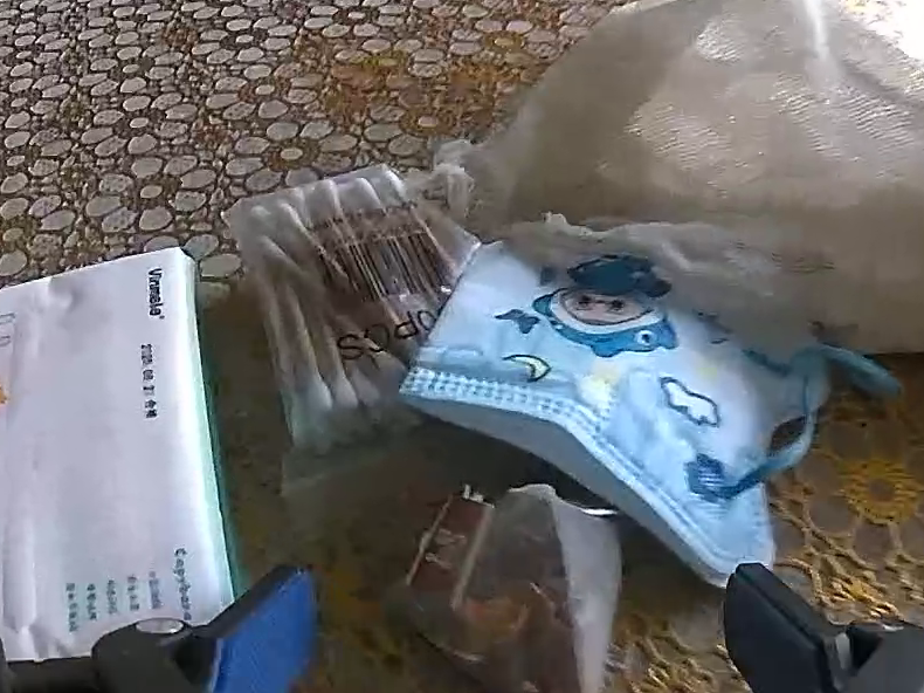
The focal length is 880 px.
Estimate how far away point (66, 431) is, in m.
0.17
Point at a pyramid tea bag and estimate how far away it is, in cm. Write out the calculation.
Pixel: (519, 622)
Edge pixels: (429, 529), (610, 643)
Span in pixels = √((610 − 429)² + (643 − 529)²) = 214 px
Physical span ≈ 4.0 cm
Depth = focal length × physical span / span in pixels = 880 × 4.0 / 214 = 16.4 cm
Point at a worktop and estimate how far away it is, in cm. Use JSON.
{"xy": [87, 83], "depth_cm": 29.8}
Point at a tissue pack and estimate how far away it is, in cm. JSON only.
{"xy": [52, 458], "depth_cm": 16.1}
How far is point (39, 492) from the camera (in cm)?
15.5
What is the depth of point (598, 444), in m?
0.16
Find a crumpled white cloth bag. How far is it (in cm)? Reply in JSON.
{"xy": [765, 142], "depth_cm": 21.6}
